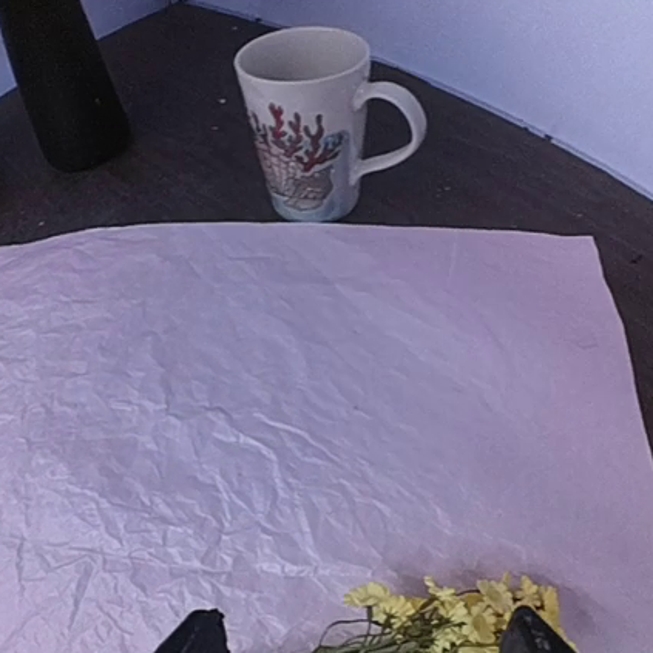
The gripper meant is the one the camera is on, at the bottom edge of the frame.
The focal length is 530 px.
Q: The pink paper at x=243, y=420 — left of the gripper or not? Answer in JSON.
A: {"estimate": true}
Q: How far must the end effector move forward until its tips are level with the pink paper? Report lengths in millimetres. Answer in JSON.
A: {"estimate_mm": 217}
